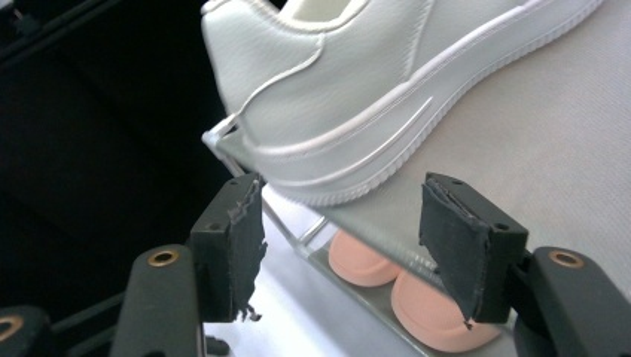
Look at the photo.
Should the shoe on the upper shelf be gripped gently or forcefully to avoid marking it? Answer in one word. Gently
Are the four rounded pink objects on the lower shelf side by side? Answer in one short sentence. Only two rounded pink objects are visible there, and they are side by side.
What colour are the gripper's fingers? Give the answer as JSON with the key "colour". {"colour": "black"}
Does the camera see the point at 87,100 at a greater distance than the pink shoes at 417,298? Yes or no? yes
